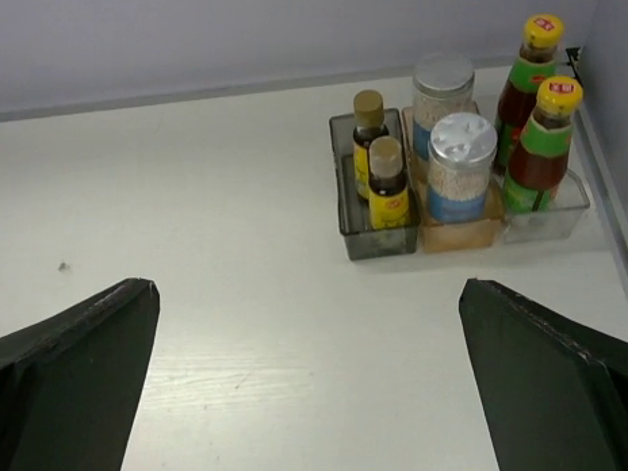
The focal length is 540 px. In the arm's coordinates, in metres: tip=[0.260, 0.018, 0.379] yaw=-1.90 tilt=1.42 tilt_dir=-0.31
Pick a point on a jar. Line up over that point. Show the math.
Jar: pixel (463, 142)
Going straight down, the gripper lands at: (377, 469)
Gap right in the image ≈ 0.098 m
Gap up in the image ≈ 0.237 m
Image right, in the arm's axes = (cos(yaw), sin(yaw)) = (cos(-1.90), sin(-1.90)) = (-0.323, -0.946)
Image up, in the arm's axes = (-sin(yaw), cos(yaw)) = (0.946, -0.323)
Move = gap right * image right + gap up * image up = 0.098 * (-0.323, -0.946) + 0.237 * (0.946, -0.323) = (0.193, -0.169) m
Target = tip + move = (0.260, 0.018) + (0.193, -0.169) = (0.453, -0.151) m
Distance to move = sqrt(0.193^2 + (-0.169)^2) = 0.257 m
Lined up already (within 0.02 m)? 0.257 >= 0.02, so no
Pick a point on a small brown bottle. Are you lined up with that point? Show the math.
Small brown bottle: pixel (387, 176)
Going straight down, the gripper lands at: (377, 469)
Gap right in the image ≈ 0.030 m
Gap up in the image ≈ 0.224 m
Image right, in the arm's axes = (cos(yaw), sin(yaw)) = (cos(-1.90), sin(-1.90)) = (-0.323, -0.946)
Image up, in the arm's axes = (-sin(yaw), cos(yaw)) = (0.946, -0.323)
Move = gap right * image right + gap up * image up = 0.030 * (-0.323, -0.946) + 0.224 * (0.946, -0.323) = (0.202, -0.101) m
Target = tip + move = (0.260, 0.018) + (0.202, -0.101) = (0.462, -0.083) m
Distance to move = sqrt(0.202^2 + (-0.101)^2) = 0.226 m
Lined up (within 0.02 m)? 0.226 >= 0.02, so no
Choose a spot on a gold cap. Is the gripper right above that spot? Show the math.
Gold cap: pixel (367, 102)
Going straight down, the gripper lands at: (377, 469)
Gap right in the image ≈ 0.018 m
Gap up in the image ≈ 0.293 m
Image right, in the arm's axes = (cos(yaw), sin(yaw)) = (cos(-1.90), sin(-1.90)) = (-0.323, -0.946)
Image up, in the arm's axes = (-sin(yaw), cos(yaw)) = (0.946, -0.323)
Move = gap right * image right + gap up * image up = 0.018 * (-0.323, -0.946) + 0.293 * (0.946, -0.323) = (0.271, -0.112) m
Target = tip + move = (0.260, 0.018) + (0.271, -0.112) = (0.531, -0.094) m
Distance to move = sqrt(0.271^2 + (-0.112)^2) = 0.293 m
Lined up (within 0.02 m)? 0.293 >= 0.02, so no
